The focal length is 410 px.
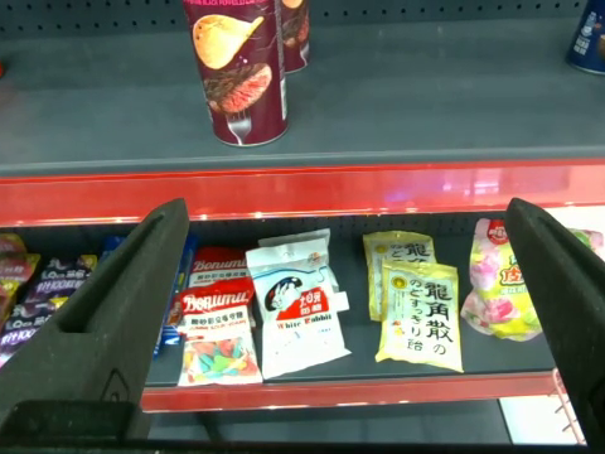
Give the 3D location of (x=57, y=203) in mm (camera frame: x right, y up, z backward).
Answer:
(-198, 19, -337)

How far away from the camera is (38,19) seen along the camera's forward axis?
53.5 centimetres

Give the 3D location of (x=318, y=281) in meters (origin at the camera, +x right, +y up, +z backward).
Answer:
(0.026, -0.093, -0.699)

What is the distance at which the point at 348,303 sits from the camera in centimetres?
72.4

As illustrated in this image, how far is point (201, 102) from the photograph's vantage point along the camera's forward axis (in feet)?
1.330

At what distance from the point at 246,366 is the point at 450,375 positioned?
317mm

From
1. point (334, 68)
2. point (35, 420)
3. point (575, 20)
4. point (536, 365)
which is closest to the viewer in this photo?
point (35, 420)

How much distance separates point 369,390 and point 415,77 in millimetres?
461

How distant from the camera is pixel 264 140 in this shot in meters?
0.343

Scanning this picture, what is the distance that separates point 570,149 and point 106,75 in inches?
18.39

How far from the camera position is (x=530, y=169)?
0.329 m

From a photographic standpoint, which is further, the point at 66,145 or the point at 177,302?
the point at 177,302

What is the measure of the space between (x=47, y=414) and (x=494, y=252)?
2.039 ft

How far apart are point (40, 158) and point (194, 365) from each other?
1.355ft

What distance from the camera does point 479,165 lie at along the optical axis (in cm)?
32.6

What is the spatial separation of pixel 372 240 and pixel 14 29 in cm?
63.4

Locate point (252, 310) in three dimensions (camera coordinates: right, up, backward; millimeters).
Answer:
(-84, -141, -697)

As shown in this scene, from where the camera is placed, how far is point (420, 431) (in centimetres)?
95.0

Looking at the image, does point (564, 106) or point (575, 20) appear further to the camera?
point (575, 20)

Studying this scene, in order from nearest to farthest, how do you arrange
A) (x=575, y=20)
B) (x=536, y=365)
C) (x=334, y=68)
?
(x=334, y=68), (x=575, y=20), (x=536, y=365)

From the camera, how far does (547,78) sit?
0.421 m

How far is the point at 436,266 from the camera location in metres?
0.743

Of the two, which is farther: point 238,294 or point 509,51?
point 238,294
